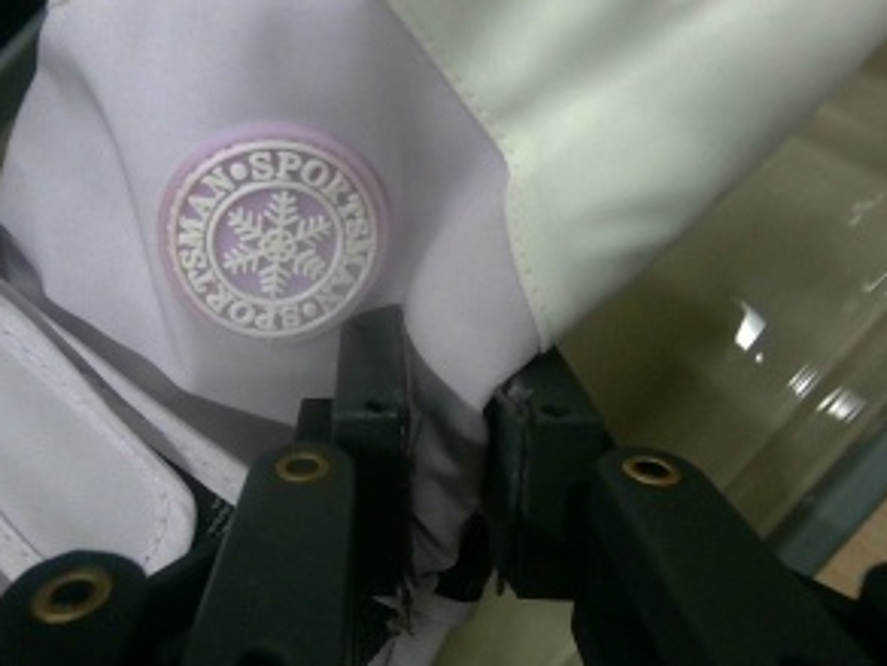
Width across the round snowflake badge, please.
Approx. 0.030 metres.
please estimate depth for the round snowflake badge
Approx. 0.092 metres.
